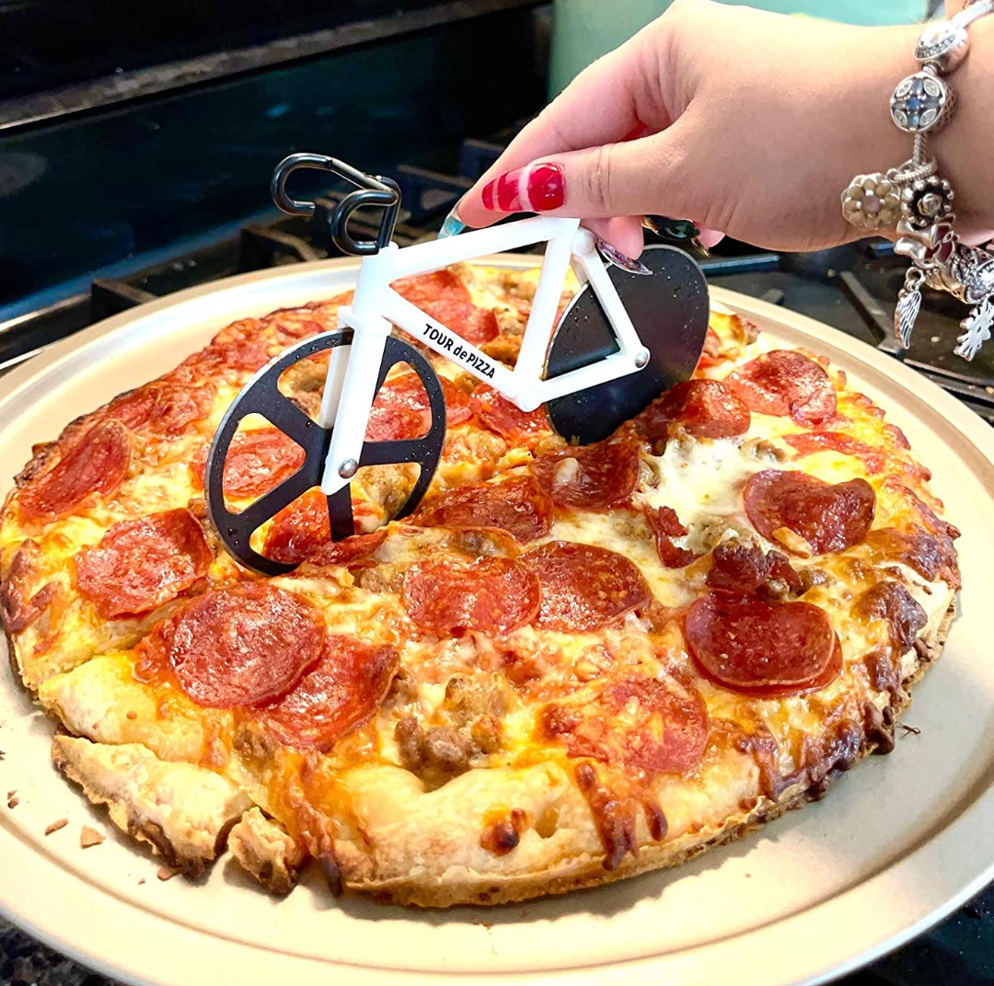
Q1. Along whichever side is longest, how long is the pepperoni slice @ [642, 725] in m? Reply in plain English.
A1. Approximately 0.043 m.

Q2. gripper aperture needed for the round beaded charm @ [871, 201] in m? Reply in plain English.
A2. My estimate is 0.013 m.

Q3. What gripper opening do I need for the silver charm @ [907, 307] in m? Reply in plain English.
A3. Looks like 0.006 m.

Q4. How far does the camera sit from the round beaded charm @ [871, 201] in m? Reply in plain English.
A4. 0.343 m.

